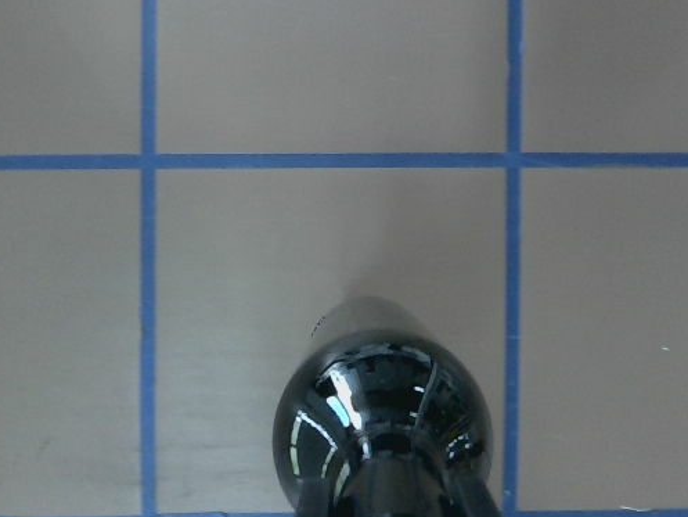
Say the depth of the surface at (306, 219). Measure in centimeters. 42.5 cm
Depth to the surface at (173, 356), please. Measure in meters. 0.423 m
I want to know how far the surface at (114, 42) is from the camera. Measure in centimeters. 42.6 cm
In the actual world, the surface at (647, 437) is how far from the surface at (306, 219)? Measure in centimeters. 27.1 cm
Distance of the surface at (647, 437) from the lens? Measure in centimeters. 42.6 cm
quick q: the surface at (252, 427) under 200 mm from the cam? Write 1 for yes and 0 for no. 0
